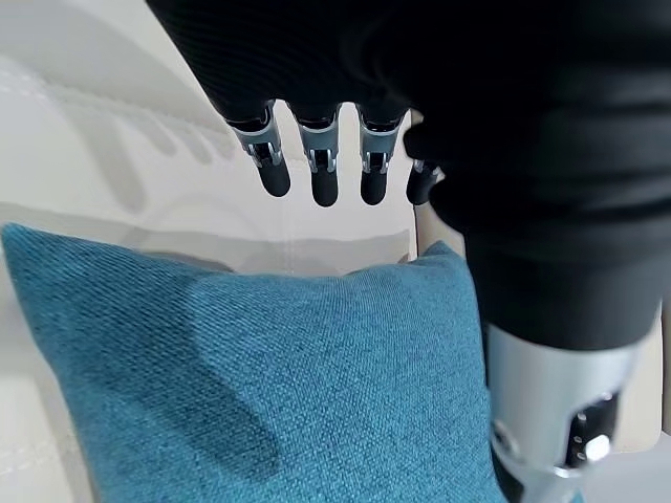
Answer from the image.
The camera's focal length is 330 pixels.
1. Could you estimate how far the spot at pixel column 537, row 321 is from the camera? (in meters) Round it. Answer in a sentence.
Looking through the camera, the spot at pixel column 537, row 321 is about 0.06 m away.
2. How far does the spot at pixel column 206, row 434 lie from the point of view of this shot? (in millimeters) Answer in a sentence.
The z-distance from the camera to the spot at pixel column 206, row 434 is 119 mm.
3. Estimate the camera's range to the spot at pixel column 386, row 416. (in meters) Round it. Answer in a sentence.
The camera is separated from the spot at pixel column 386, row 416 by 0.15 m.
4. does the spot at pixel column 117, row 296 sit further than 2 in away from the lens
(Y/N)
Y
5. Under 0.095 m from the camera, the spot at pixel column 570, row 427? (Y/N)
Y
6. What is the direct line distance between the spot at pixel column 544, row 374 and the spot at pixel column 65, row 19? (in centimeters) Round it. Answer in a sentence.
The segment joining the spot at pixel column 544, row 374 and the spot at pixel column 65, row 19 has a length of 25 cm.
